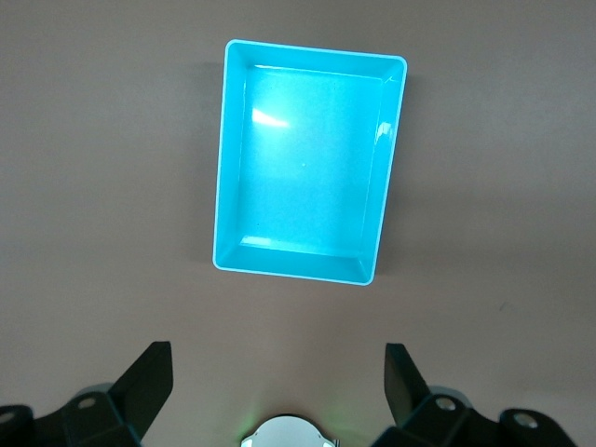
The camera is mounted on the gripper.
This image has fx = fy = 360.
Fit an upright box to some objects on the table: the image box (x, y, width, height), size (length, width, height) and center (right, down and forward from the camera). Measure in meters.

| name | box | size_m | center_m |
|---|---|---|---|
| blue plastic tray | [213, 40, 194, 245] | [0.325, 0.248, 0.088] | [0.010, -0.086, 0.564] |

